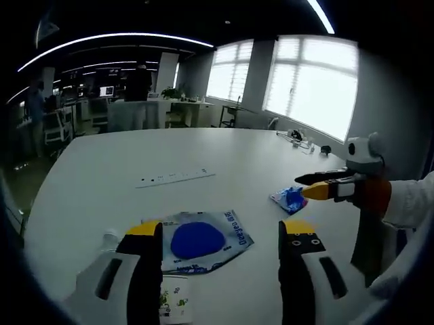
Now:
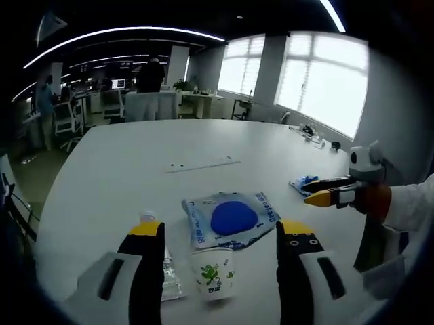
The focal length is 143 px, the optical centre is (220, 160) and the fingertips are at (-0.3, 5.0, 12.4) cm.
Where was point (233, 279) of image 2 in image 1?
[185, 307]
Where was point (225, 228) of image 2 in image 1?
[186, 251]
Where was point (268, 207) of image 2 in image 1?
[238, 228]
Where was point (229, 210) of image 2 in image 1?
[192, 231]
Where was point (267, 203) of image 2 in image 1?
[237, 223]
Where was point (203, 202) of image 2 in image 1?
[163, 222]
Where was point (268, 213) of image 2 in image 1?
[237, 235]
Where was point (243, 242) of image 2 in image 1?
[205, 266]
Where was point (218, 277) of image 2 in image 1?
[167, 304]
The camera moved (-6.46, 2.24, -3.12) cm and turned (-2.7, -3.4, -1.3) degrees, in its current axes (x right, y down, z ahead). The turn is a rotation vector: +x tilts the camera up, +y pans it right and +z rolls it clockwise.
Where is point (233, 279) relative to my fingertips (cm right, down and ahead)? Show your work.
In image 1: (185, 307)
Lens distortion: too large to triangulate
Depth ≈ 15.5 cm
Right of the camera ≈ 1.9 cm
Down from the camera ≈ 17.5 cm
Offset = (right, down, depth) − fingertips = (1.9, 17.5, 15.5) − (-0.3, 5.0, 12.4) = (2.2, 12.5, 3.1) cm
Between the fingers? no
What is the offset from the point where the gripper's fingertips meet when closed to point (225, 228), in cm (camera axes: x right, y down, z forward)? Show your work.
In image 1: (186, 251)
Lens distortion: too large to triangulate
Depth ≈ 26.5 cm
Right of the camera ≈ 0.9 cm
Down from the camera ≈ 13.6 cm
Offset = (right, down, depth) − fingertips = (0.9, 13.6, 26.5) − (-0.3, 5.0, 12.4) = (1.2, 8.6, 14.1) cm
Between the fingers? no
